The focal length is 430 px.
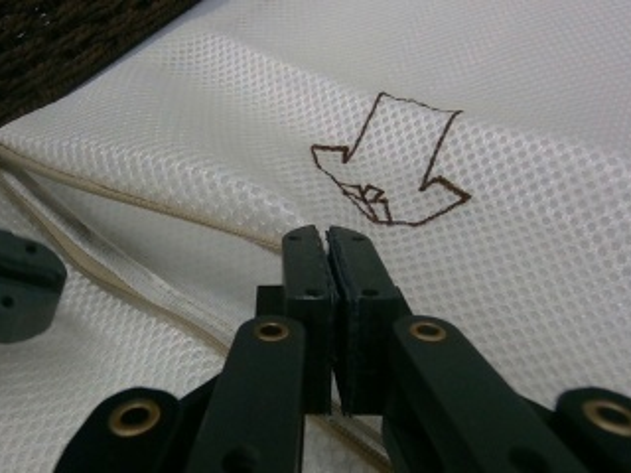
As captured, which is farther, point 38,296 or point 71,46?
point 71,46

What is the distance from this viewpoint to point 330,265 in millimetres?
93

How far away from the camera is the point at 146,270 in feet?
0.456

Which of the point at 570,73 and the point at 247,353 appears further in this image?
the point at 570,73

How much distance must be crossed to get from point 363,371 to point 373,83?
15.2cm

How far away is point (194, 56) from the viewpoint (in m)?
0.208

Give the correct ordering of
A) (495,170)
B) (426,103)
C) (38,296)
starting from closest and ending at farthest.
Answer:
(38,296), (495,170), (426,103)

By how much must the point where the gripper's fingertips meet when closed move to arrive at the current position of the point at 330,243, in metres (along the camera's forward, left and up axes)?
(-0.013, -0.003, 0.005)

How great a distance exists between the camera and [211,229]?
138 millimetres

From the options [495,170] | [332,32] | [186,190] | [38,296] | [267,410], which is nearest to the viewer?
[267,410]

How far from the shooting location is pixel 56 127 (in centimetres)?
17.1

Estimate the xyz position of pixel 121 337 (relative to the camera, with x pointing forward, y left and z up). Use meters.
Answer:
(0.118, 0.055, -0.029)

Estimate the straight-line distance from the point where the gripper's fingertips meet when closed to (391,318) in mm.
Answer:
39

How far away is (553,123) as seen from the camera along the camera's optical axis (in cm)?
17.4

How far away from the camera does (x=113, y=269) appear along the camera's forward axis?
140mm

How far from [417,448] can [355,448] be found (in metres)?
0.022

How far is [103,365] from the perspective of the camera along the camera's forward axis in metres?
0.111

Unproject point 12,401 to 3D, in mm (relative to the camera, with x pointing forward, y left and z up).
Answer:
(106, 79, -43)

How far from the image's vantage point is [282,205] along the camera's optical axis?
0.361 ft

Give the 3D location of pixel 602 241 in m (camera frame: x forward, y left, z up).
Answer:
(0.139, -0.089, -0.002)

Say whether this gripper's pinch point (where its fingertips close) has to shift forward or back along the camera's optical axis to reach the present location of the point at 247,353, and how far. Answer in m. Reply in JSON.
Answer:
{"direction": "back", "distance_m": 0.049}

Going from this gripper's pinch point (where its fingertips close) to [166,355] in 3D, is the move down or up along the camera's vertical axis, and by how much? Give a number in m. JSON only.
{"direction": "down", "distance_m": 0.025}

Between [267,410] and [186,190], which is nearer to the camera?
[267,410]

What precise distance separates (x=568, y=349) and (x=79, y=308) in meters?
0.135

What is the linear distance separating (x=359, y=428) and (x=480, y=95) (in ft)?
0.504

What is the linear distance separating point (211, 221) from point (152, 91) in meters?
0.107

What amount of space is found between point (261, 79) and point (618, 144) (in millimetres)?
146
